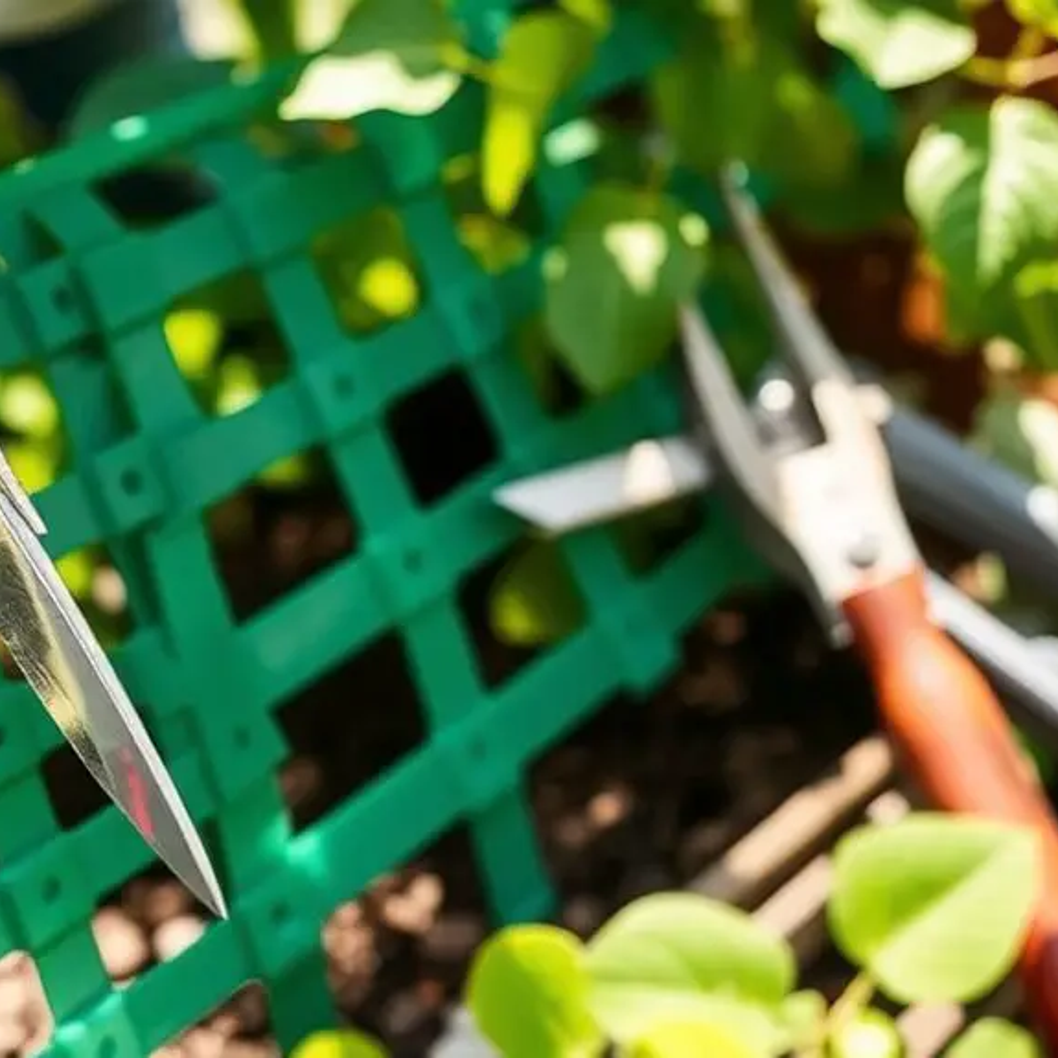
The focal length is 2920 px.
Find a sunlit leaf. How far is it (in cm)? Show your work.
Position in the image: (621, 282)
Edges: (584, 387), (652, 192)
Span in the image = sqrt((652 - 584)**2 + (387 - 192)**2) = 207 px
Real span ~ 5.7 cm
Depth = focal length * real span / span in the image = 2920 * 5.7 / 207 = 80.4 cm
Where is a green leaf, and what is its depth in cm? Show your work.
Position in the image: (933, 904)
Edges: (828, 920), (1040, 885)
Span in the image = sqrt((1040 - 828)**2 + (920 - 885)**2) = 215 px
Real span ~ 5.2 cm
Depth = focal length * real span / span in the image = 2920 * 5.2 / 215 = 70.6 cm
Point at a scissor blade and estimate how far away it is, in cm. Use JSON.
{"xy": [76, 685], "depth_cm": 61.1}
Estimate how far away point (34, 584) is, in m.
0.608
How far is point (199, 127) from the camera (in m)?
0.805
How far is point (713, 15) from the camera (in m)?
0.850
